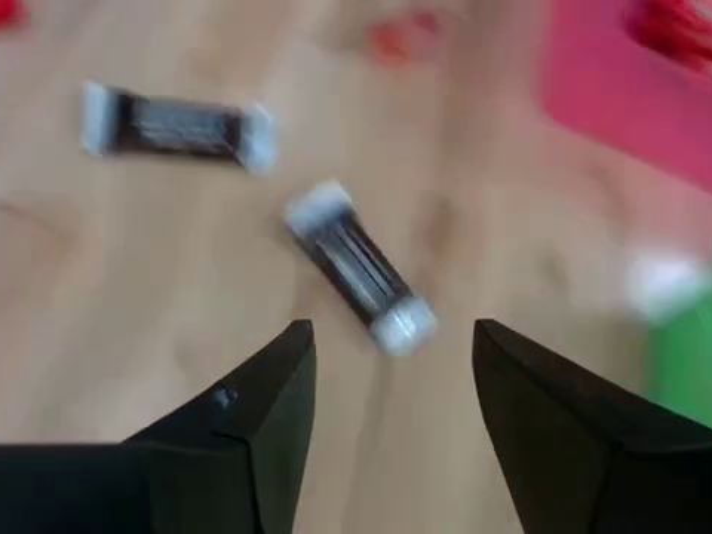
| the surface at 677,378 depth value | 22 cm |
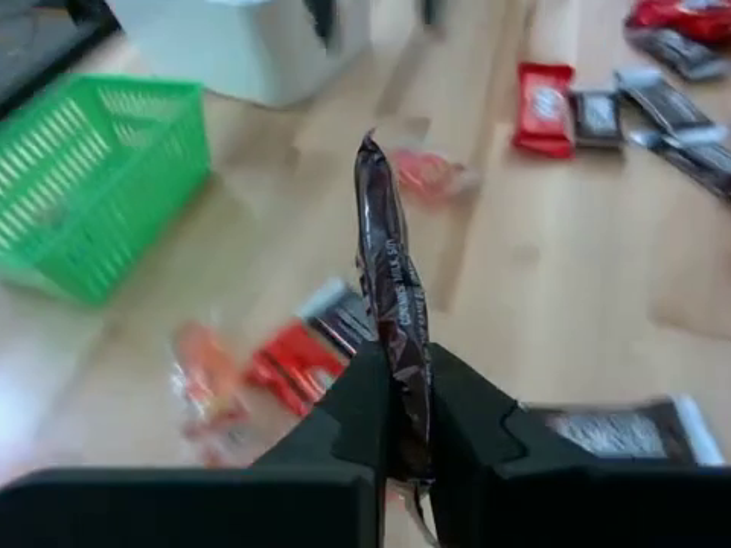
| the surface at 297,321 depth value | 24 cm |
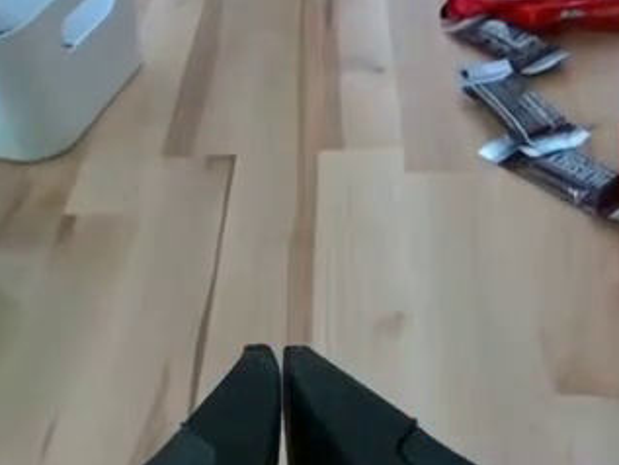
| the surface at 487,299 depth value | 27 cm |
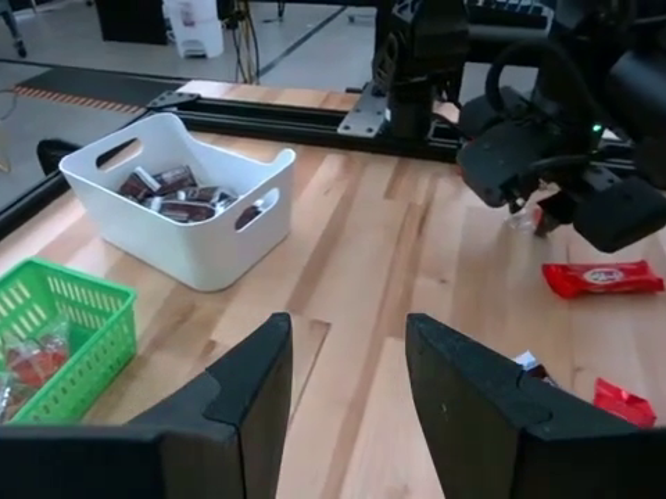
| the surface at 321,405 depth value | 30 cm |
